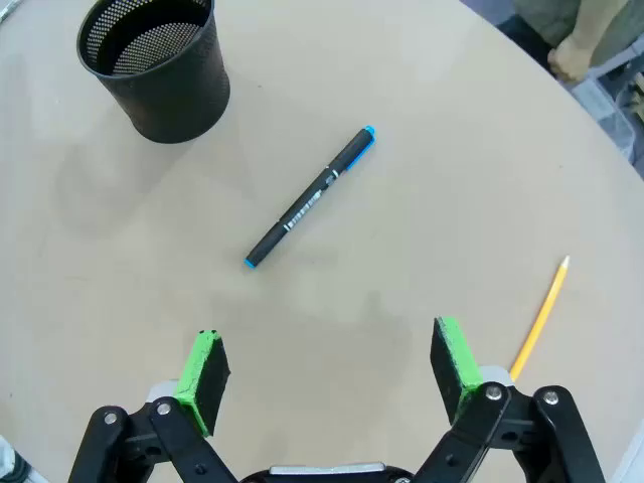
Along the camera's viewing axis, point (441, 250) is 0.263 metres out.
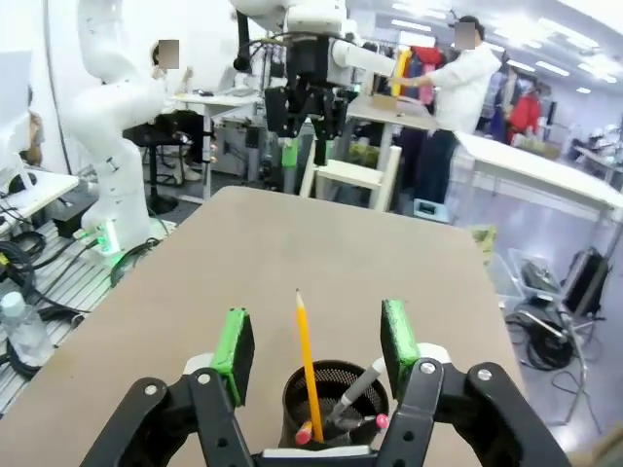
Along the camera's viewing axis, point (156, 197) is 2.481 metres out.
